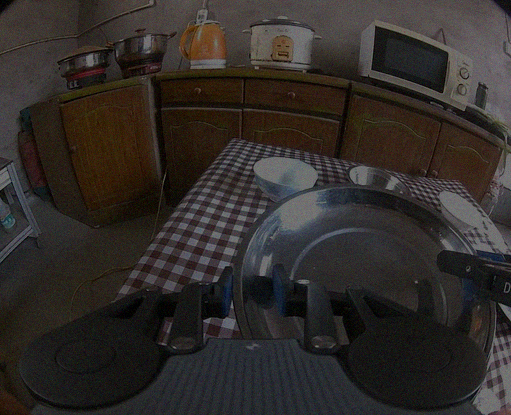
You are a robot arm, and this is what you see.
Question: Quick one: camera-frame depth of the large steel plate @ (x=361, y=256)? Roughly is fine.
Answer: Around 19 centimetres.

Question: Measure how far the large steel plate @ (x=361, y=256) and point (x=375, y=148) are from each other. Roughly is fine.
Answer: Around 75 centimetres.

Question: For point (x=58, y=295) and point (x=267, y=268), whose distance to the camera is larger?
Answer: Point (x=58, y=295).

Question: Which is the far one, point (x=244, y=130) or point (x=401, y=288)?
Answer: Point (x=244, y=130).

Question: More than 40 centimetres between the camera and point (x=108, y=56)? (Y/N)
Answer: Y.

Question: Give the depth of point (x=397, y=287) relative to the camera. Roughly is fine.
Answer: Around 16 centimetres.

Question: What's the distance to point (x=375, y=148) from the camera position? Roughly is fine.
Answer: Around 78 centimetres.

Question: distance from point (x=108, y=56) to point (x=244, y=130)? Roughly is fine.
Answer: Around 89 centimetres.

